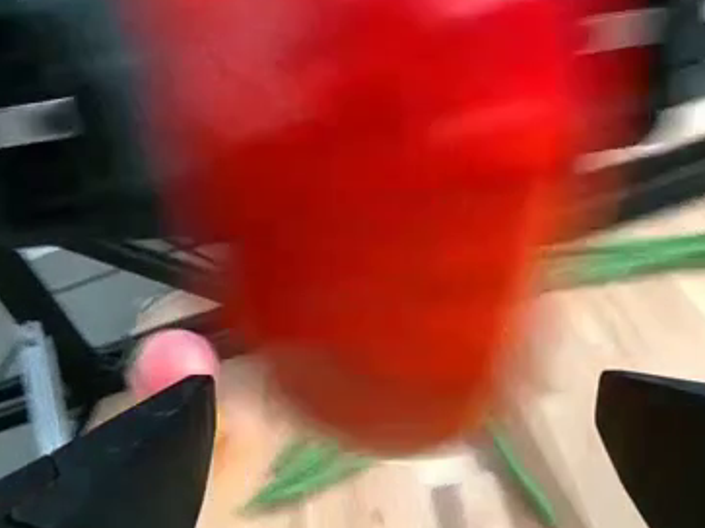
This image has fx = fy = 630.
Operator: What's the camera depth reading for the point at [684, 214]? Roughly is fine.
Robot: 22 in.
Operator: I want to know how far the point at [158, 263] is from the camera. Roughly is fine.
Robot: 22 in.
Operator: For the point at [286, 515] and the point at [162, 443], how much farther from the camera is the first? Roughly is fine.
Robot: 14 in.
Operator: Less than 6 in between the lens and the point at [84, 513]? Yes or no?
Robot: Yes.
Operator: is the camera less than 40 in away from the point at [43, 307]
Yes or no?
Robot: Yes.
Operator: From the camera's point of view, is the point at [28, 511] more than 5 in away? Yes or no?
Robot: No.
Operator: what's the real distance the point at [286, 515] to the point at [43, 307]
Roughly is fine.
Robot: 12 in.
